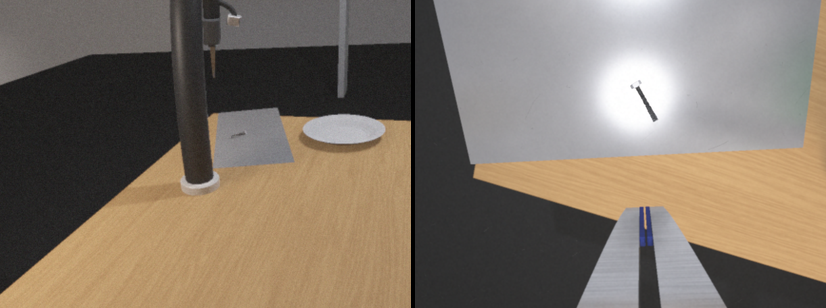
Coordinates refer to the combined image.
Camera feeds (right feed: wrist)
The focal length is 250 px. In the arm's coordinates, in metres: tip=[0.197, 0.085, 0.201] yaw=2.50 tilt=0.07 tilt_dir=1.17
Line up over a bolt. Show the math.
Bolt: pixel (644, 99)
Spot straight below the gripper: (638, 145)
Offset right in the image ≈ 0.009 m
Offset up in the image ≈ 0.055 m
Image right, in the arm's axes = (cos(yaw), sin(yaw)) = (cos(2.50), sin(2.50)) = (-0.801, 0.598)
Image up, in the arm's axes = (-sin(yaw), cos(yaw)) = (-0.598, -0.801)
Move = offset right · image right + offset up · image up = 0.009 · (-0.801, 0.598) + 0.055 · (-0.598, -0.801) = (-0.040, -0.039) m
New position = tip + move = (0.197, 0.085) + (-0.040, -0.039) = (0.157, 0.046) m
Length of the move = √((-0.040)² + (-0.039)²) = 0.056 m
Lined up to begin with (within 0.02 m)? 0.056 ≥ 0.02, so no
